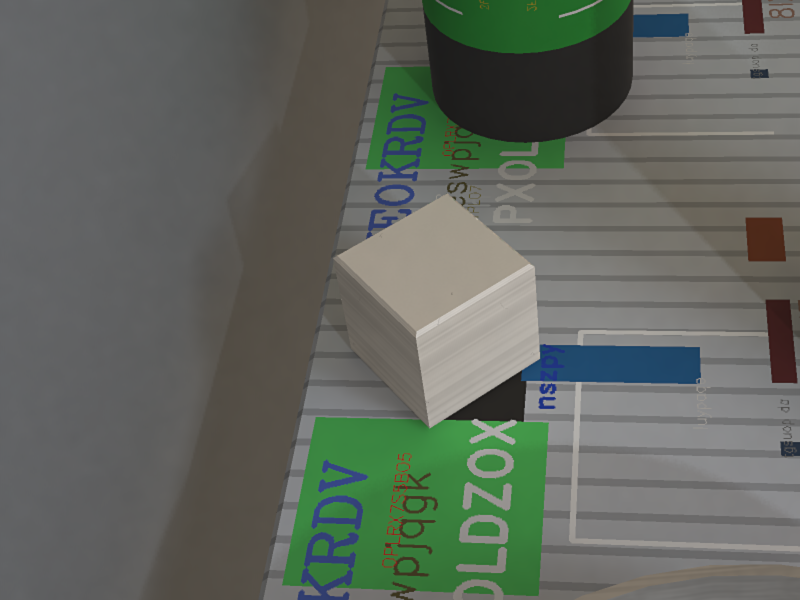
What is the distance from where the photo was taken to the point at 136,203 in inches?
16.81

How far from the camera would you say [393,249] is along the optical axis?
16.76 inches

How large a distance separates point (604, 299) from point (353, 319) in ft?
0.273

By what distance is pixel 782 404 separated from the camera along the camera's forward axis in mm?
424

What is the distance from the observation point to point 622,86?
20.56 inches

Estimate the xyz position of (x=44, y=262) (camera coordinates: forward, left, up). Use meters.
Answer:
(0.360, 0.090, 0.009)

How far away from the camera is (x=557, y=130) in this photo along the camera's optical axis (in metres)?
0.515

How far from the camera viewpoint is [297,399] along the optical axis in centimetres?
63.6

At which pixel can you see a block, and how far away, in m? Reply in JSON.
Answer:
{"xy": [439, 308], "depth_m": 0.407}

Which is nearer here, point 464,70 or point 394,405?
point 394,405

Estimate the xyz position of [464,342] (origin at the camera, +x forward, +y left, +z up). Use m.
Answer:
(0.416, -0.019, -0.012)

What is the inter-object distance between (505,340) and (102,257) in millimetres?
121

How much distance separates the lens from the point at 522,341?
0.434m

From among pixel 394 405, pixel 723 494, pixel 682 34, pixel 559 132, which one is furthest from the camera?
pixel 682 34

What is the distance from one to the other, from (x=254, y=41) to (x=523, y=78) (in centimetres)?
11.9

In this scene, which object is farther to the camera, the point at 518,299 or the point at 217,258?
the point at 217,258

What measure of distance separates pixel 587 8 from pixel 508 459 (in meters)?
0.161

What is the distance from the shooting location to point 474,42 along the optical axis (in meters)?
0.493
